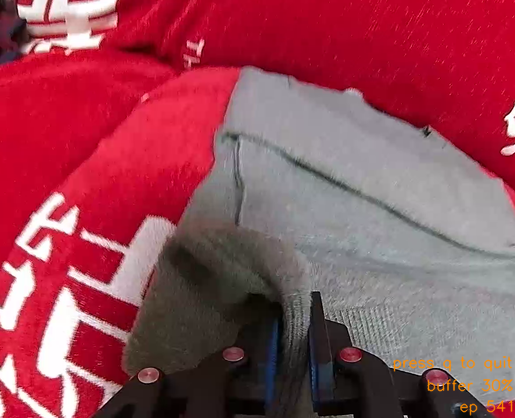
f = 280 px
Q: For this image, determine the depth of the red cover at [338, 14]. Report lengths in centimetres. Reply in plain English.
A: I'd estimate 28.0 cm.
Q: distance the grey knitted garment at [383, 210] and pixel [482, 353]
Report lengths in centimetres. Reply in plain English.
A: approx 13.1 cm
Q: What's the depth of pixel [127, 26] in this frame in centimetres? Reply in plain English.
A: Depth: 31.8 cm.
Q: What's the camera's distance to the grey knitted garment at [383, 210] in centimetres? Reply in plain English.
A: The grey knitted garment at [383, 210] sits about 19.3 cm away.
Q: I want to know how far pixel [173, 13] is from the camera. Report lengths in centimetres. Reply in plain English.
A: Pixel [173, 13] sits about 31.5 cm away.
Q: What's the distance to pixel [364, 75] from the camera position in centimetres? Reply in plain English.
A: Roughly 33.5 cm.
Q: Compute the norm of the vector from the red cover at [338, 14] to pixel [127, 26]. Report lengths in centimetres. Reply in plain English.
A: They're about 30.3 cm apart.
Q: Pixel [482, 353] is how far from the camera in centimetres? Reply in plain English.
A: Depth: 11.9 cm.
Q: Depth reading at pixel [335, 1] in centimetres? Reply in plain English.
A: It's about 27.0 cm away.
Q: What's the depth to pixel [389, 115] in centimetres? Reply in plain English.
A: I'd say 36.9 cm.
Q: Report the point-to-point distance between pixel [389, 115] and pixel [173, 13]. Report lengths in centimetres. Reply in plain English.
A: That's roughly 35.8 cm.
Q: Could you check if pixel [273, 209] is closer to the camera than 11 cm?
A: No.
